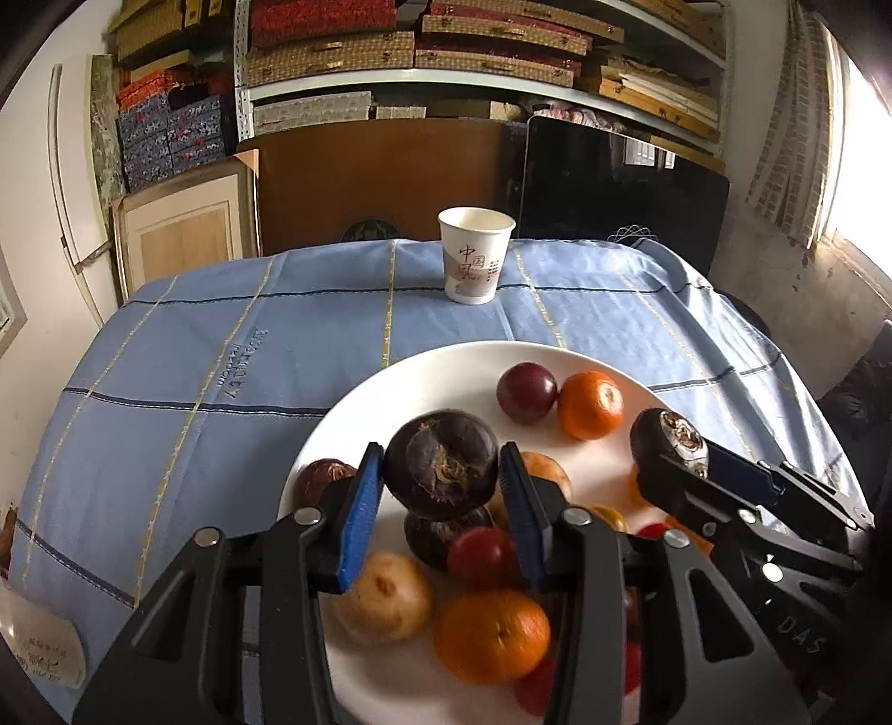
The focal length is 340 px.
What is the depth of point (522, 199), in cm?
99.4
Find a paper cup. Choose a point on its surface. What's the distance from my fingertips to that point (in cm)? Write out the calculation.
Where the fingertips would meet: pixel (440, 457), depth ~ 13.1 cm
Paper cup: pixel (475, 235), depth ~ 28.8 cm
Ahead = object depth - fingertip depth = 28.8 - 13.1 = 15.7 cm
Right of the fingertips ~ 3.0 cm
Down from the fingertips ~ -15.2 cm
Total distance = sqrt(ahead**2 + right**2 + down**2) = sqrt(15.7**2 + 3.0**2 + (-15.2)**2) = 22.1 cm
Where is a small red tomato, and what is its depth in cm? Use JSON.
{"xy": [481, 557], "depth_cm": 12.0}
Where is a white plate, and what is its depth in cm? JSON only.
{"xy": [388, 401], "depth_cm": 20.8}
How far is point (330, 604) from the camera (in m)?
0.120
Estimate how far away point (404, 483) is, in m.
0.107
